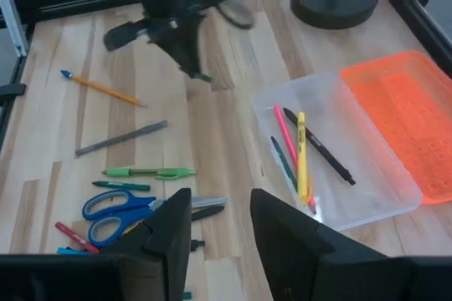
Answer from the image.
(1) With image x growing to the right, if the target is the black pen near (342,171) and the gripper is at the thin teal pen near (274,140), is the error (target x minus gripper x) negative or positive?
Solution: positive
(2) Which direction, left or right as seen by the camera, moves the blue scissors near (125,213) horizontally farther from the thin teal pen near (274,140)?
Solution: left
(3) Would the blue scissors near (125,213) have to move rightward in the image to sit directly above or below the black pen near (342,171)?
Solution: yes
